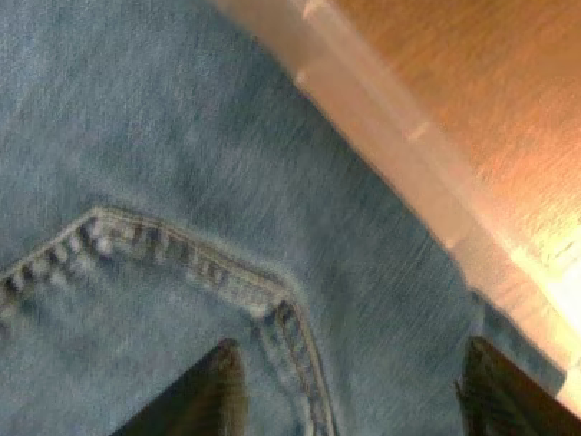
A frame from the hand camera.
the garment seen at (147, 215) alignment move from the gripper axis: 114 millimetres to the left; 48 millimetres down
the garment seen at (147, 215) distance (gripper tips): 196 millimetres
